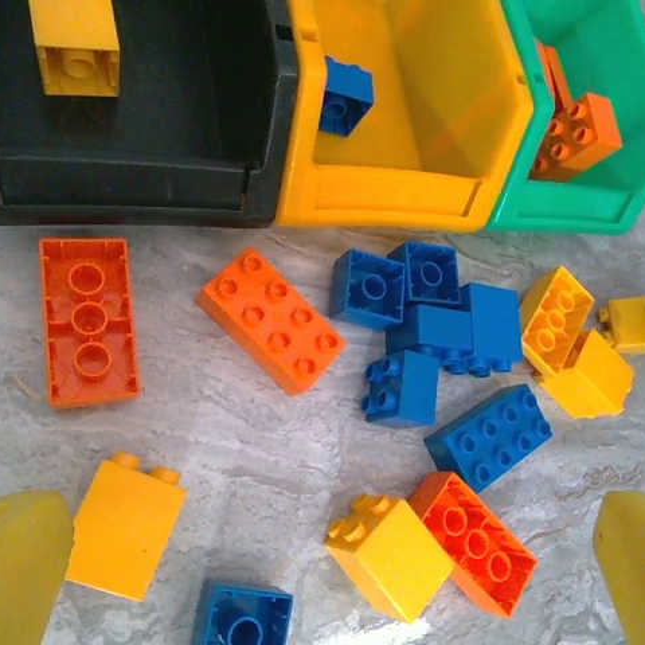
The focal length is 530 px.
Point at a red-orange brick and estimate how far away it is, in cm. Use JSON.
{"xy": [473, 543], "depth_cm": 25.0}
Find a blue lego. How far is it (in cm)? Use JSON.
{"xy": [347, 97], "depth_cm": 26.9}
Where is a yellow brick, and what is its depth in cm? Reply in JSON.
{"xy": [390, 555], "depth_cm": 21.4}
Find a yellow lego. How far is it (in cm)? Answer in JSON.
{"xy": [74, 45], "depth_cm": 21.2}
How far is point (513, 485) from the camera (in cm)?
28.6
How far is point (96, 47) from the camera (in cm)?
21.5
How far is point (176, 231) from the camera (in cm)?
24.6
